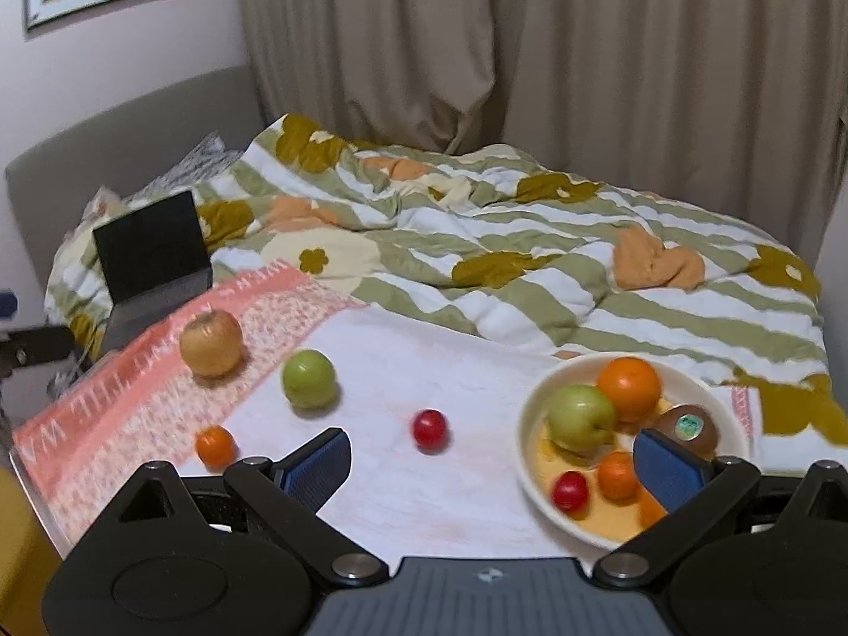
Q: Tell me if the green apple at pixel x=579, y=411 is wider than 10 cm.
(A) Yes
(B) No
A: (B)
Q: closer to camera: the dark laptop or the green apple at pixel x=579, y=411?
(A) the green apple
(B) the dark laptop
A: (A)
